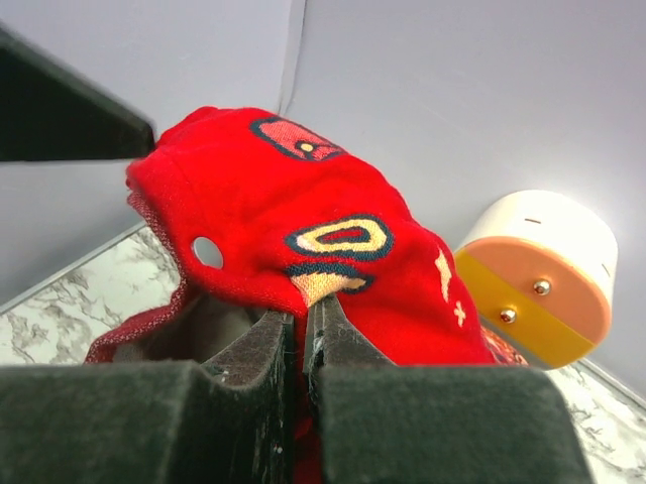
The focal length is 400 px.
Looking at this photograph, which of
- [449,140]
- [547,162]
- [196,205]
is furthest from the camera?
[449,140]

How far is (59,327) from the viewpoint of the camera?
1.821 feet

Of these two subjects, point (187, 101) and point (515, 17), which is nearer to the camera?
point (515, 17)

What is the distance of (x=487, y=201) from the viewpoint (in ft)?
2.316

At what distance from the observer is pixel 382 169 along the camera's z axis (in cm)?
80.9

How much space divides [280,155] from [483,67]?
536 millimetres

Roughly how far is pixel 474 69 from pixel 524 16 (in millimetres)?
92

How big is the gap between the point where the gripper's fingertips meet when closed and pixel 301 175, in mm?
50

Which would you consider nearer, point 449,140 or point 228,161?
point 228,161

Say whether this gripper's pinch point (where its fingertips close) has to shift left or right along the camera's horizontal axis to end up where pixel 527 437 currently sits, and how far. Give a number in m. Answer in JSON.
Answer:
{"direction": "right", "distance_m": 0.023}

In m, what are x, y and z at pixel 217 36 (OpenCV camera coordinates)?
(-0.165, -0.318, 0.605)

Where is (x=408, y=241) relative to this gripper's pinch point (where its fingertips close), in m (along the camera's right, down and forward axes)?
(0.038, -0.019, 0.001)

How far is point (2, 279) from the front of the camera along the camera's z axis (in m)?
0.559

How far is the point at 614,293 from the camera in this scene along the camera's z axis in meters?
0.656

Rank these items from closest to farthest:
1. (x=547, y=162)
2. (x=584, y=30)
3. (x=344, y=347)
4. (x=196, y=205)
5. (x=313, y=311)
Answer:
(x=344, y=347)
(x=313, y=311)
(x=196, y=205)
(x=584, y=30)
(x=547, y=162)

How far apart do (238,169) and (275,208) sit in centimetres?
2.2

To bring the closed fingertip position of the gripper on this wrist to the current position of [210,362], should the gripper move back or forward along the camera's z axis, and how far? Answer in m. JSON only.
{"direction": "back", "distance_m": 0.070}

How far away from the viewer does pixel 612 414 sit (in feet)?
2.237

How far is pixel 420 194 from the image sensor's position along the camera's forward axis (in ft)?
2.569

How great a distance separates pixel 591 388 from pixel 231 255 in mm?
805

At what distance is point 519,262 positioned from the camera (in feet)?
1.776

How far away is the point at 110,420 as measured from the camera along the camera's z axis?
0.032 metres

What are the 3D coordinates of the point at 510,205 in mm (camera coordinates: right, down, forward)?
(297, -62, 634)

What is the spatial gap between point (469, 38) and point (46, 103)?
614 mm

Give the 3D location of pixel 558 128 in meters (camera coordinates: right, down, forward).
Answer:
(0.341, -0.168, 0.574)

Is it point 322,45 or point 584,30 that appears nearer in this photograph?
point 584,30

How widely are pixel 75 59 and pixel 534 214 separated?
63.5 centimetres
